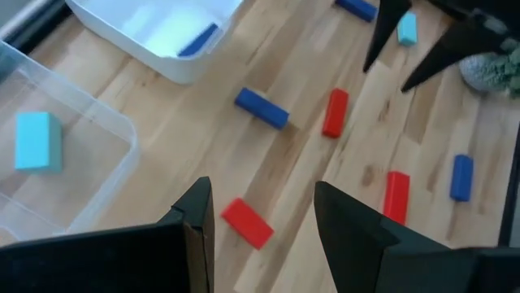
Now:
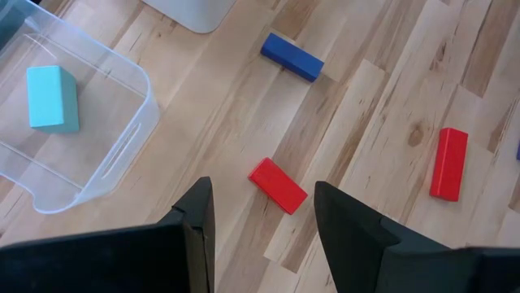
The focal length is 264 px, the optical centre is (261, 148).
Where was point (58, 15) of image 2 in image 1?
[48, 65]
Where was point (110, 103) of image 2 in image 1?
[93, 146]
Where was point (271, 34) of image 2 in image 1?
[244, 88]
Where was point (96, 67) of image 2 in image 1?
[81, 112]
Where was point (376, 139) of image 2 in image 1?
[334, 180]
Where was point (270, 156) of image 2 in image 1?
[242, 196]
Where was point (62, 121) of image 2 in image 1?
[47, 163]
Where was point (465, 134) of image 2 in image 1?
[408, 176]
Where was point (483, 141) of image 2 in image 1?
[423, 182]
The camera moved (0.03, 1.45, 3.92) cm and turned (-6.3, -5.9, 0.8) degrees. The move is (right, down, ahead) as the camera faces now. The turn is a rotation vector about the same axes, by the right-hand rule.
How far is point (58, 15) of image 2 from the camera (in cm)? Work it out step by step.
Match in image 1: (48, 65)
Lens distortion: small
With the camera's turn undone = (48, 65) rotated by (6.3, 5.9, -0.8) degrees = (81, 42)
Parallax in y = 42 - 15 = 27 px
Pixels from centre = 42 - 148 = -106 px
Depth = (focal length * move down - pixels from centre * move ahead) / parallax = (264 * 1.45 - (-106) * 3.92) / 27 = (382.8 - (-415.52)) / 27 = 798.32 / 27 = 29.6 cm
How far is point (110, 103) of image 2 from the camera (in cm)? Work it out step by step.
Match in image 1: (93, 146)
Lens distortion: small
With the camera's turn undone = (93, 146) rotated by (6.3, 5.9, -0.8) degrees = (128, 120)
Parallax in x = 128 - 110 = 18 px
Pixels from centre = 128 - 261 = -133 px
Depth = (focal length * move right - pixels from centre * move ahead) / parallax = (264 * 0.03 - (-133) * 3.92) / 18 = (7.92 - (-521.36)) / 18 = 529.28 / 18 = 29.4 cm
